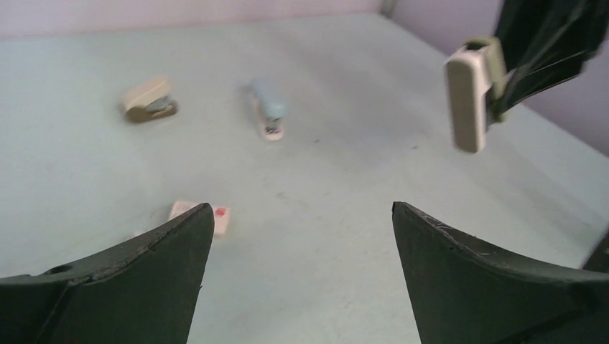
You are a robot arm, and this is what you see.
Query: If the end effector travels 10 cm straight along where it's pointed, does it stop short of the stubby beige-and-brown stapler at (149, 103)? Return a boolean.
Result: True
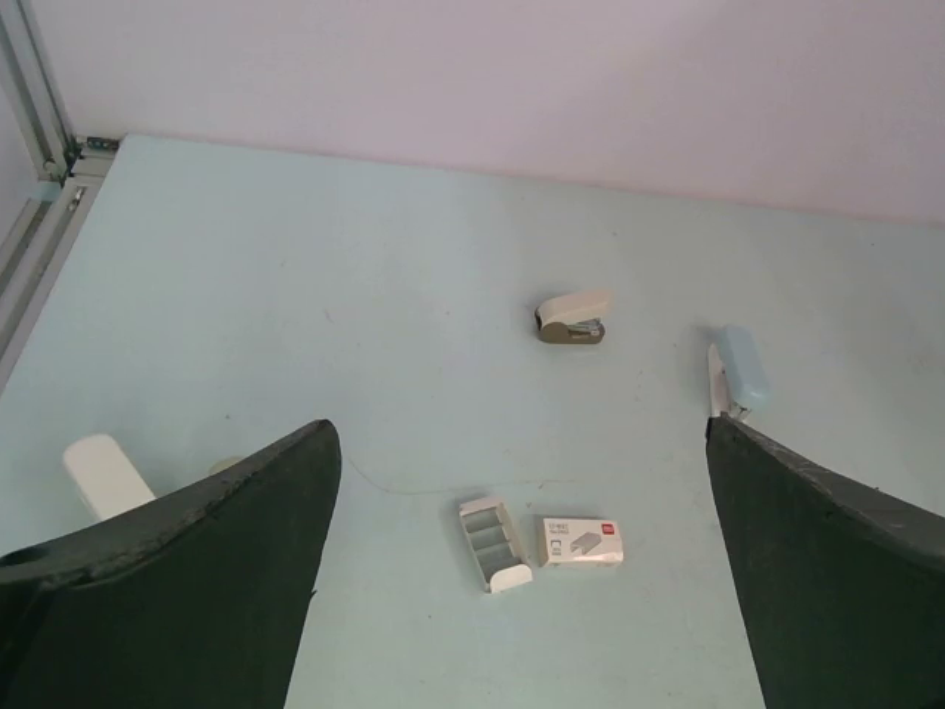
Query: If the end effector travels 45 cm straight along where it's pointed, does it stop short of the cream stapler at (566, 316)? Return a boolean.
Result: False
